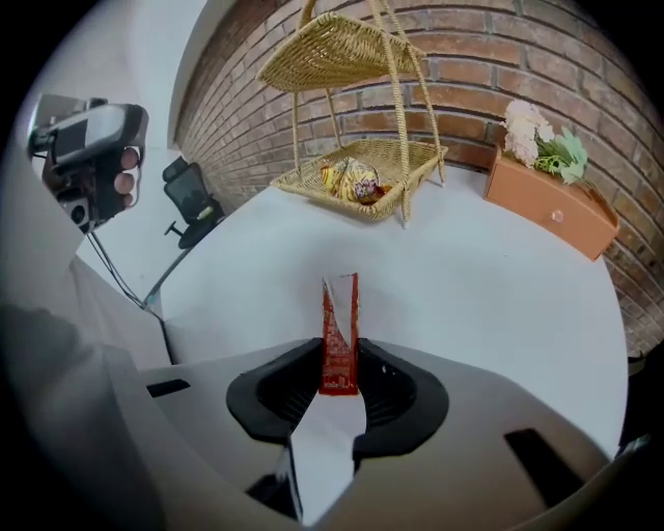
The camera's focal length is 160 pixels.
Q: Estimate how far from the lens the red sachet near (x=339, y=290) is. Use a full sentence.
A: The red sachet near (x=339, y=290) sits 0.114 meters from the camera.
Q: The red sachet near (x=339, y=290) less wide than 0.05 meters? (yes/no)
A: Yes
